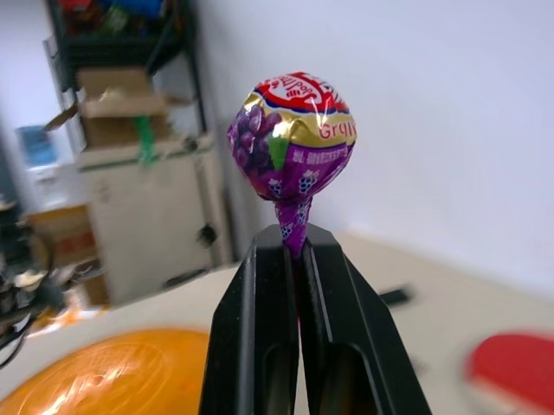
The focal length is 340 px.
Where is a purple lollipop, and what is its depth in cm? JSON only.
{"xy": [291, 143], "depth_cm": 7.1}
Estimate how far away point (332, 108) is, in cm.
7.6
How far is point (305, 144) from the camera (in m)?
0.072
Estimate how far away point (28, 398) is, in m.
0.184
